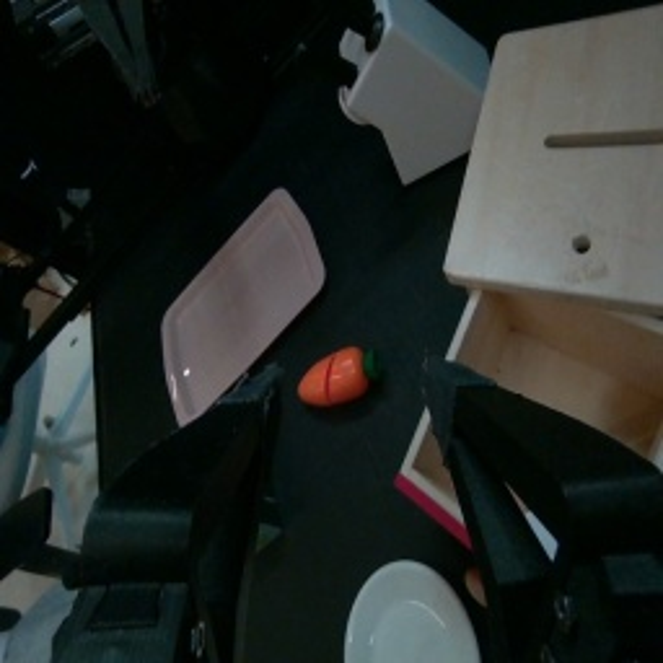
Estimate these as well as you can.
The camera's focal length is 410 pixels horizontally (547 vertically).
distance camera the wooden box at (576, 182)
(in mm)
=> 228 mm.
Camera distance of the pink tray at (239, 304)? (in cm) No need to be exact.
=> 49 cm.
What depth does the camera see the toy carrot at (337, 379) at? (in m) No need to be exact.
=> 0.36 m.
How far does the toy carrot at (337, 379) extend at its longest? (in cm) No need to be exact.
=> 7 cm.
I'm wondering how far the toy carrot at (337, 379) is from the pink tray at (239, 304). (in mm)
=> 186 mm.
